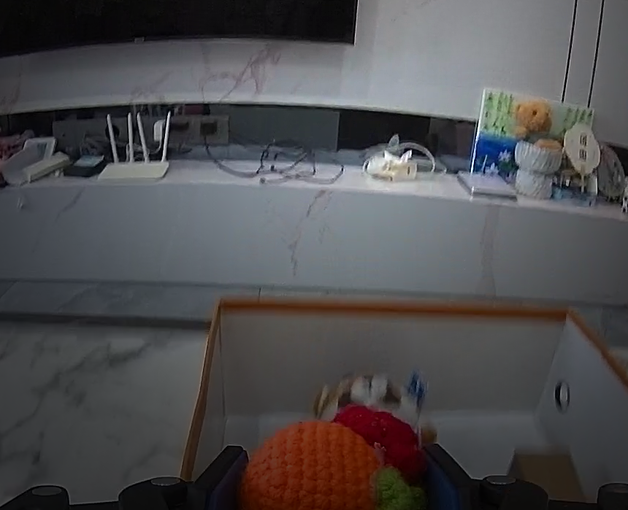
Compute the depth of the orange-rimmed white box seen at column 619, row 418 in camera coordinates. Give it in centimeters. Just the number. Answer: 33.3
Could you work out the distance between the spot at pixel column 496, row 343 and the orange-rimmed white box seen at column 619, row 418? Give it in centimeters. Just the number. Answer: 12.3
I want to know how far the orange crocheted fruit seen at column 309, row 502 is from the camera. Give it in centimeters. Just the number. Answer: 11.1
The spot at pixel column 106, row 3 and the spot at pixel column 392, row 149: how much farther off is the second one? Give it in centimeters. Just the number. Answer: 30.5
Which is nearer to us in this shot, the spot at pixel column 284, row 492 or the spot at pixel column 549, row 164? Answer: spot at pixel column 284, row 492
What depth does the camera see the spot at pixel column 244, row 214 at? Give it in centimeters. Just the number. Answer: 146.5
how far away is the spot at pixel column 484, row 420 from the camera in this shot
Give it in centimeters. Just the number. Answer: 45.1
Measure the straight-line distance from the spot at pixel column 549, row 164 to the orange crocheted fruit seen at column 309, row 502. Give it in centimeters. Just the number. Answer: 158.3
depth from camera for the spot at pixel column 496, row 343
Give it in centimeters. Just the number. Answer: 42.5
